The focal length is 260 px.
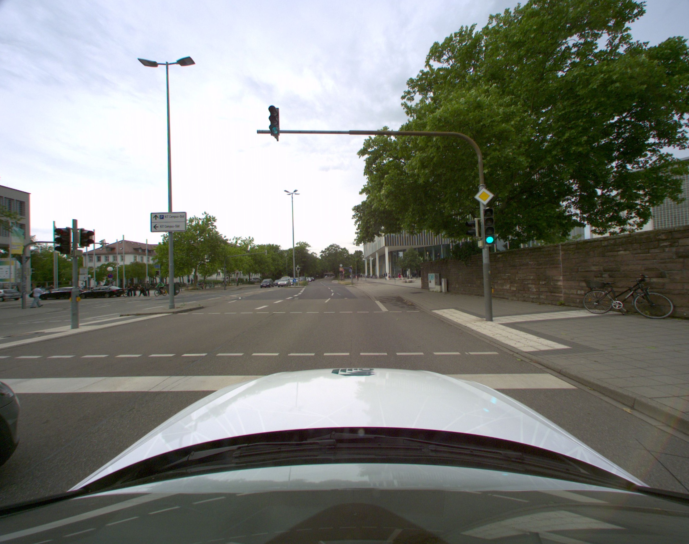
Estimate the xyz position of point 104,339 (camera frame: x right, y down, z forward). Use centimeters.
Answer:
(-616, 172, 649)

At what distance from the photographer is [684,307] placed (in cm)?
626

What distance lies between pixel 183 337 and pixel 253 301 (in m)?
10.5

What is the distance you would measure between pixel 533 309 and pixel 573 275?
1.83 meters

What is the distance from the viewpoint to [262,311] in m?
11.5

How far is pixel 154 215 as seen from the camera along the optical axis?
12.6m

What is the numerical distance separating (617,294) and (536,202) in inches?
533

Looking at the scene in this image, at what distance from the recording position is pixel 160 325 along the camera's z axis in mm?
8471

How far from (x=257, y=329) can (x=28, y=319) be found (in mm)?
14655

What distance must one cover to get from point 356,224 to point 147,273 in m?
57.6

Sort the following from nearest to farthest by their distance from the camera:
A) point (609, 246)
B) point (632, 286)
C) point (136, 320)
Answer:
1. point (632, 286)
2. point (609, 246)
3. point (136, 320)

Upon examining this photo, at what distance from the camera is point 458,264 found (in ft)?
54.0

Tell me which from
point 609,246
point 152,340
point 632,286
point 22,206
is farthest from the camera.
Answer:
point 22,206

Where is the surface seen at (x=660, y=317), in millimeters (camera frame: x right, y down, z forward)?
(7831, 1157, 6492)

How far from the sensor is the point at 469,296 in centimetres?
1434

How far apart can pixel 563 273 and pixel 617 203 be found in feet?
30.6

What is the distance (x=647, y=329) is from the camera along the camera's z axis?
5640 millimetres

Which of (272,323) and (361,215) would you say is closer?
(272,323)

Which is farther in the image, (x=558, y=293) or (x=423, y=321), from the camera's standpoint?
(x=558, y=293)

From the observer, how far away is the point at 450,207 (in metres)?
11.5

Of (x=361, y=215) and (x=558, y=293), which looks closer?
(x=558, y=293)

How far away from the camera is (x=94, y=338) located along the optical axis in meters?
6.64

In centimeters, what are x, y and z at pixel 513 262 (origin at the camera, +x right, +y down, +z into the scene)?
(749, -38, 1172)
